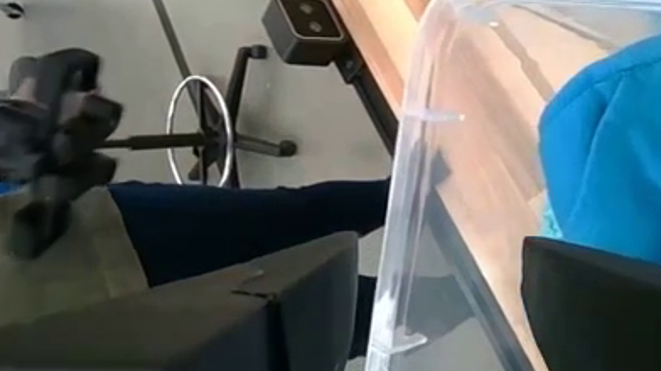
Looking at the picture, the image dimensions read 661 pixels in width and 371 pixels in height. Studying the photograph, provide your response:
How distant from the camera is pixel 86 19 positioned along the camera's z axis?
10.710 ft

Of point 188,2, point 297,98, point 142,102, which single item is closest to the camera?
point 297,98

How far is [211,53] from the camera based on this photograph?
89.41 inches

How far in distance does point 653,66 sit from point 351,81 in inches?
11.31

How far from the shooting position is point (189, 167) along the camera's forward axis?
2309 millimetres

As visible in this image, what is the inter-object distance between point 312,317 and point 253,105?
2043mm

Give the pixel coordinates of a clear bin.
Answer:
(422, 112)

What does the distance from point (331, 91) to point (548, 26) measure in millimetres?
1463

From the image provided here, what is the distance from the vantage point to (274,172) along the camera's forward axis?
6.594 ft

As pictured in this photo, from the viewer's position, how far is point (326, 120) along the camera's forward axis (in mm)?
1768

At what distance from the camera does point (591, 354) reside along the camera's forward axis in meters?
0.08

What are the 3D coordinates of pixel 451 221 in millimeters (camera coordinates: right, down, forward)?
(81, 24, 360)

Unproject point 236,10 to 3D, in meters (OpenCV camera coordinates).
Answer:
(-0.349, -0.664, 2.105)

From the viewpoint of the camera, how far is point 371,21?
15.58 inches

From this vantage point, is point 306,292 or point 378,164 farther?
point 378,164

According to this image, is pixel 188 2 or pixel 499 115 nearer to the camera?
pixel 499 115

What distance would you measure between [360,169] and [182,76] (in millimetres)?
1162

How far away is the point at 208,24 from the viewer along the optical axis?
226.4 centimetres
